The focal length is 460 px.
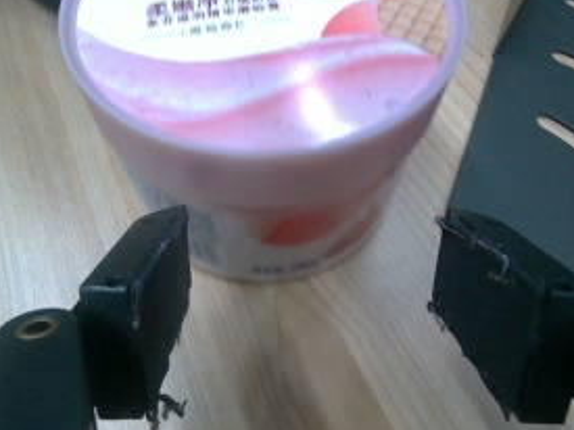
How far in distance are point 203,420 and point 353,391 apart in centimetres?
4.3

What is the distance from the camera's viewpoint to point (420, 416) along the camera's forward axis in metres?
0.128

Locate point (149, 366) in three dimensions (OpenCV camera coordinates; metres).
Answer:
(-0.022, 0.024, 0.071)

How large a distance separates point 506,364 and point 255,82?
7.1 centimetres

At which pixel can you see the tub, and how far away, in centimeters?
(261, 105), 9.1 centimeters

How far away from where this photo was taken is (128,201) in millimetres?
160

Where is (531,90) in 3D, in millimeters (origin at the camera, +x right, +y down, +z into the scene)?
(100, -51, 190)

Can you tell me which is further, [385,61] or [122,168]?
[122,168]

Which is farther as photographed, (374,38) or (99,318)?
(374,38)

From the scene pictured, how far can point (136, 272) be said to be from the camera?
7.1cm

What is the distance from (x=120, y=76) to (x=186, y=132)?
0.072 ft

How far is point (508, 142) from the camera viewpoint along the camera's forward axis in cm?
17.6

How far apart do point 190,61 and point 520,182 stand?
0.127m

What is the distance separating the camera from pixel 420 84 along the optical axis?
3.78 inches

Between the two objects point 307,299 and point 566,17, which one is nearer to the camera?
point 307,299

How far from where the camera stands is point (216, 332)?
0.452 feet

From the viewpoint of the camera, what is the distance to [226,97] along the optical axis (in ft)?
0.302

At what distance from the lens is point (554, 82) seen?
19.3 centimetres
